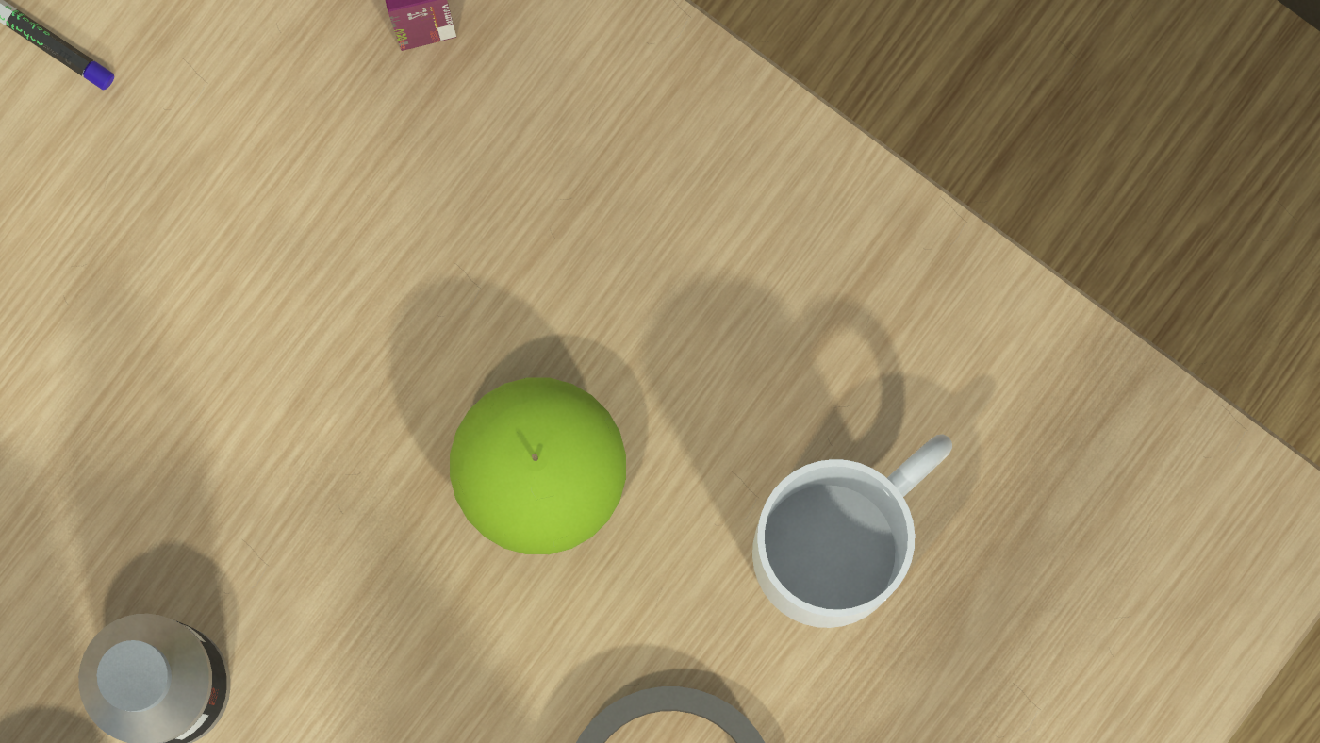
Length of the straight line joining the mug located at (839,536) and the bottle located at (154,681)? Around 0.3m.
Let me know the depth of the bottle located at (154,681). Around 1.6m.
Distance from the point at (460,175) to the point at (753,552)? Around 0.2m.
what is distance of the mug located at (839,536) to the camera Around 1.7m.
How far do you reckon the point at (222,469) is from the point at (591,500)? Around 0.2m.
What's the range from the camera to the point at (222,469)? Around 1.7m.
